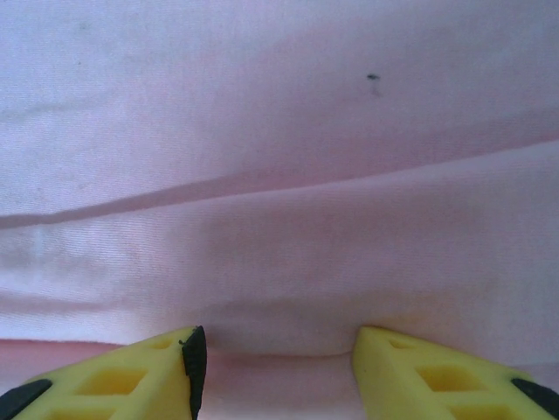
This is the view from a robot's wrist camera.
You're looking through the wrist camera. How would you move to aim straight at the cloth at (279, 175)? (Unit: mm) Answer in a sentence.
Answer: Jog 0 mm to the left and 40 mm up.
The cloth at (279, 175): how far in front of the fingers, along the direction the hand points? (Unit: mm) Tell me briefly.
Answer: 24 mm forward.
